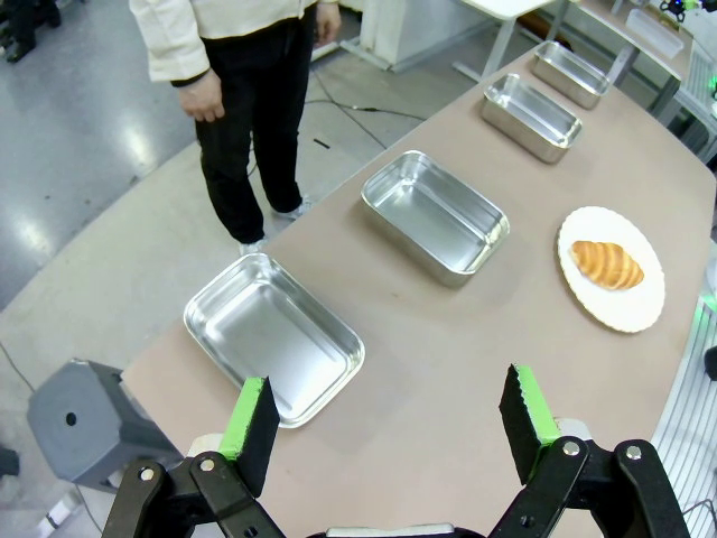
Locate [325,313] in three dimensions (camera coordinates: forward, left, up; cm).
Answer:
(46.0, 4.7, -2.7)

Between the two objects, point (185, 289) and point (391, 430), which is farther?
point (185, 289)

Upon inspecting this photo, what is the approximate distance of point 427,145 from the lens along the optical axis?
63.9 cm

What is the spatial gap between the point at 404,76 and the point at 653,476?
2.393 meters

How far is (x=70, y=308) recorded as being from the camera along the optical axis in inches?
49.10

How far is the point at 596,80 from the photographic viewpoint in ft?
2.515

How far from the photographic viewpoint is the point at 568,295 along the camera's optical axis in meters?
0.552

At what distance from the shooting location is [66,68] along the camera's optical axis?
6.289 feet

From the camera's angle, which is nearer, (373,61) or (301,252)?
(301,252)

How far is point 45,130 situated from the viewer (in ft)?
5.406

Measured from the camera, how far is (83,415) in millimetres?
701

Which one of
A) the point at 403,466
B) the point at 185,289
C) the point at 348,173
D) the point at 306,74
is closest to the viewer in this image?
the point at 403,466

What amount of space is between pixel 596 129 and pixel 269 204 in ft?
3.921

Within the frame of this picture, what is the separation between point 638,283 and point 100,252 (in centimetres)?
170.4

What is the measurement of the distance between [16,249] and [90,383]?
118.9cm

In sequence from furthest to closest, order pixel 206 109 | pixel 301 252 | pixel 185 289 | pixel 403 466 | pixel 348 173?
pixel 348 173, pixel 185 289, pixel 206 109, pixel 301 252, pixel 403 466

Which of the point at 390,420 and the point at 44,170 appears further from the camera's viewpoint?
the point at 44,170

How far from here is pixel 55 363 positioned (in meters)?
1.150

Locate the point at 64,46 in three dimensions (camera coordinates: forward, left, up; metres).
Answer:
(2.040, 2.301, 1.848)

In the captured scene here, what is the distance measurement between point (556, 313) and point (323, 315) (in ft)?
1.081

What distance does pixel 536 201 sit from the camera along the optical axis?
2.046 feet

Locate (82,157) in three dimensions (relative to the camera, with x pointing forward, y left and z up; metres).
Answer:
(1.578, 1.402, 0.650)

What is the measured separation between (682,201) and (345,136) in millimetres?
1486
